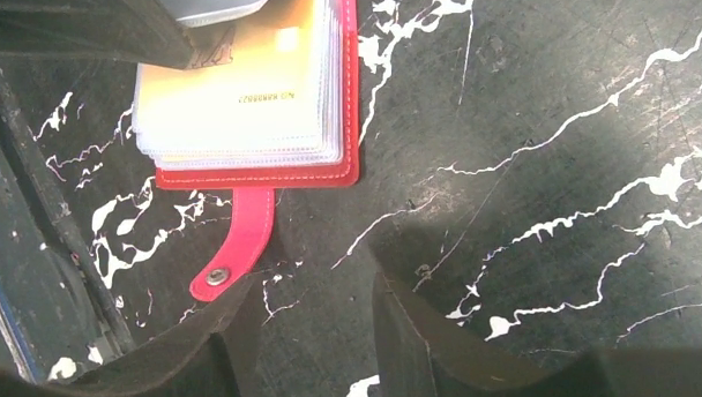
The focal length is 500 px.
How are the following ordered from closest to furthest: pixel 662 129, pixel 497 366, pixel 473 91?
pixel 497 366
pixel 662 129
pixel 473 91

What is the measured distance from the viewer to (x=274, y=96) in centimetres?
18.5

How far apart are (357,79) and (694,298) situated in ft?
0.432

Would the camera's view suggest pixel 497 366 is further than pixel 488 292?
No

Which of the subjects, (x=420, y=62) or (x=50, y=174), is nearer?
(x=420, y=62)

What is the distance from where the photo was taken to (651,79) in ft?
0.504

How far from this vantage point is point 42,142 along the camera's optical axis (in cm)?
28.0

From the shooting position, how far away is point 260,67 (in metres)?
0.185

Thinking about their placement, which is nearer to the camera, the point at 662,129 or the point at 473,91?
the point at 662,129

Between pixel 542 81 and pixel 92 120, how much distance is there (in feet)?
0.721

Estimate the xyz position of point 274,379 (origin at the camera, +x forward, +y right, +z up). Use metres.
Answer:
(0.221, -0.035, -0.082)

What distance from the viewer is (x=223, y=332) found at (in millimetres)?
91

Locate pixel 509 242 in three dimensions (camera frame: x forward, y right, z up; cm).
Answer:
(17.4, 5.4, -1.5)

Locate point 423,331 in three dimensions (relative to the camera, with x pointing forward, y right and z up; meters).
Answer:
(0.093, 0.013, -0.025)

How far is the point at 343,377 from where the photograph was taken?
206 mm

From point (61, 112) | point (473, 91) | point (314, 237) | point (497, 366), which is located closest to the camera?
point (497, 366)

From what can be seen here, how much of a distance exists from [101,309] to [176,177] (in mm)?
111

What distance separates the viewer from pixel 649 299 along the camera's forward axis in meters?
0.158

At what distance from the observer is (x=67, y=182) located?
0.273m

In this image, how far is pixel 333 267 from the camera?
204mm

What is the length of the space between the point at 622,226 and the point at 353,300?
0.099 meters

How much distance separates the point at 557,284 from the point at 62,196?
0.847ft

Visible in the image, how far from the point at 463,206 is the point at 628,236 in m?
0.052
